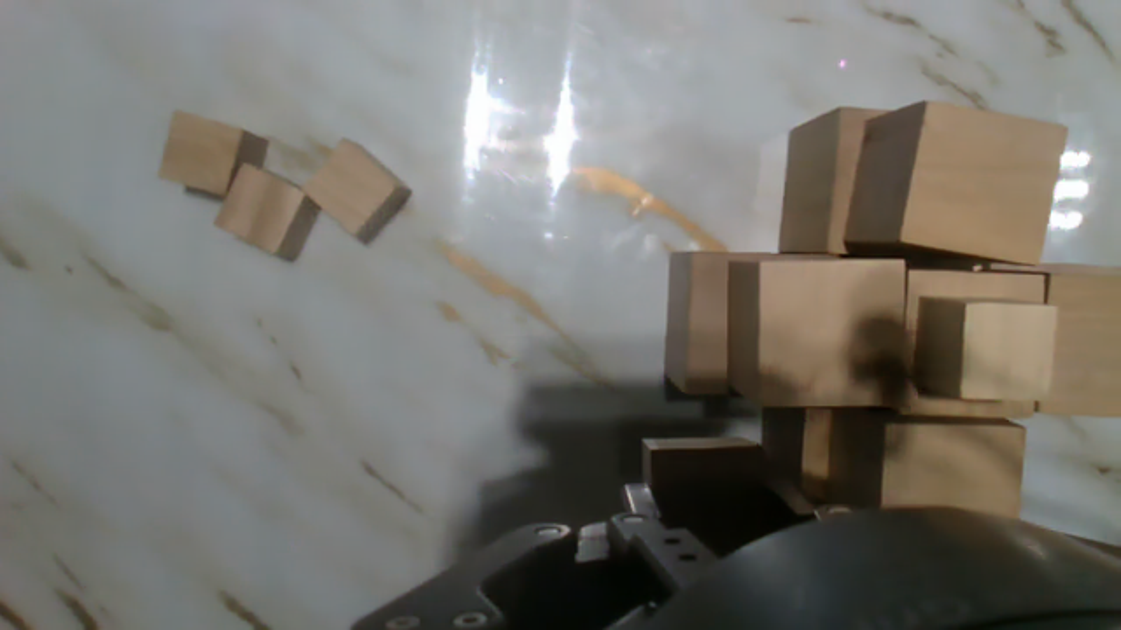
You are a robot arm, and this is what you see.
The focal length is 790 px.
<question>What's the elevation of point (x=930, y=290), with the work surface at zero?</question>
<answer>4 inches.</answer>
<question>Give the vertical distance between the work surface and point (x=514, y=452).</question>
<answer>0 inches.</answer>
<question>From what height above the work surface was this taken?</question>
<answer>15 inches.</answer>
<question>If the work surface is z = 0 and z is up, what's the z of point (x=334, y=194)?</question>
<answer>1 inch.</answer>
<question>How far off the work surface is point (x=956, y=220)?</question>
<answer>4 inches.</answer>
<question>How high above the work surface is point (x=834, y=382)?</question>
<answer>4 inches.</answer>
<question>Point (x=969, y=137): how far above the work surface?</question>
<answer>4 inches.</answer>
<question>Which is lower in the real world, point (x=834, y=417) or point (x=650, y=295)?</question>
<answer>Point (x=650, y=295).</answer>
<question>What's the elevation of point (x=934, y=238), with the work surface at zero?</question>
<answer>4 inches.</answer>
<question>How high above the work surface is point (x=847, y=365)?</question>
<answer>4 inches.</answer>
